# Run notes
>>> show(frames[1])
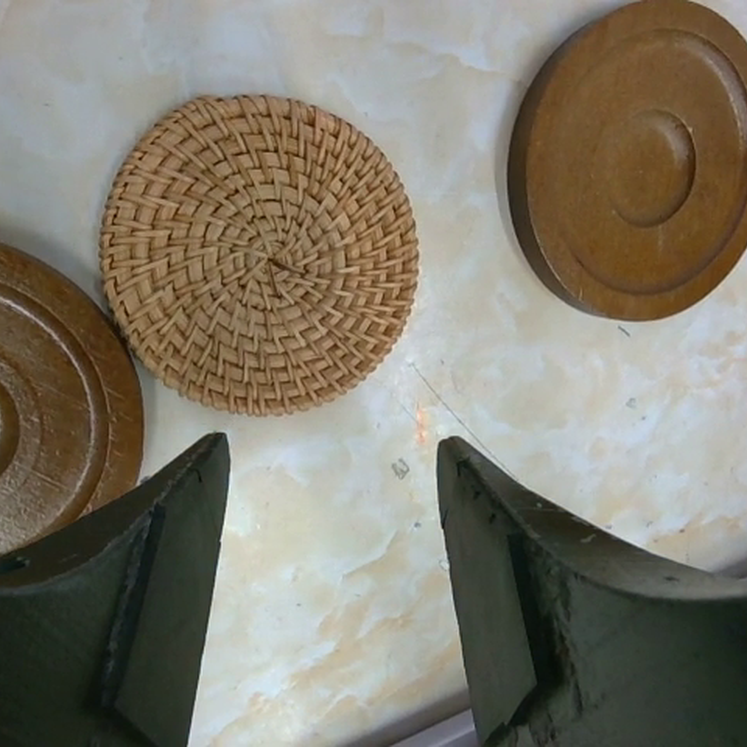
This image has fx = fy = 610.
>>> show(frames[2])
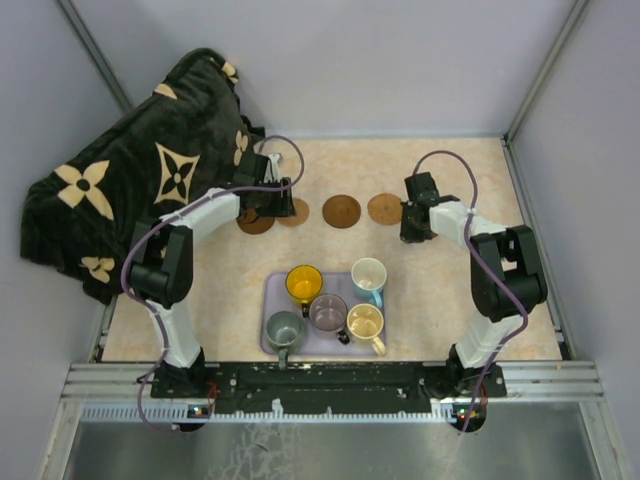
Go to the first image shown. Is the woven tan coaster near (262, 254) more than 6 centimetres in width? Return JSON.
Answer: {"answer": true}
